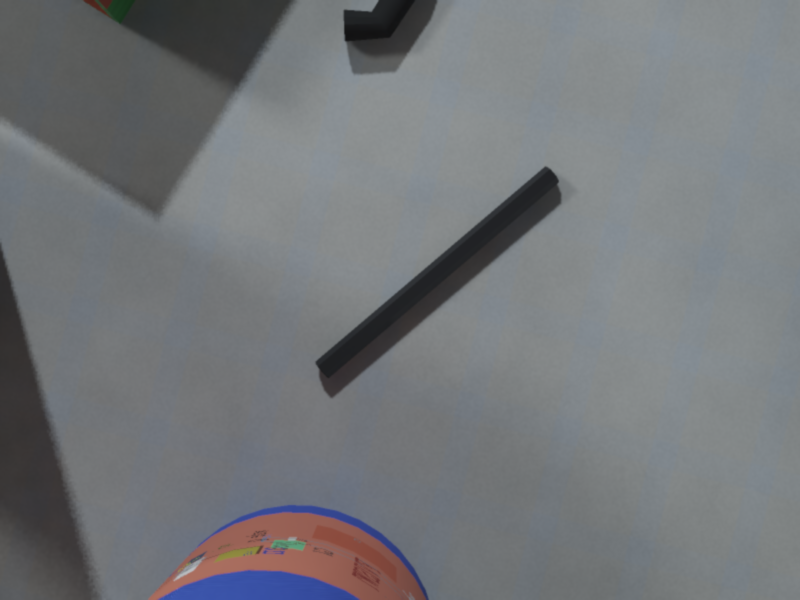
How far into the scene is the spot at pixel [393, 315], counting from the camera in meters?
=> 0.349 meters
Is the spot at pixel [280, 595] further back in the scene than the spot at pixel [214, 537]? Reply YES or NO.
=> NO
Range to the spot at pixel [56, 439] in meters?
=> 0.352 meters
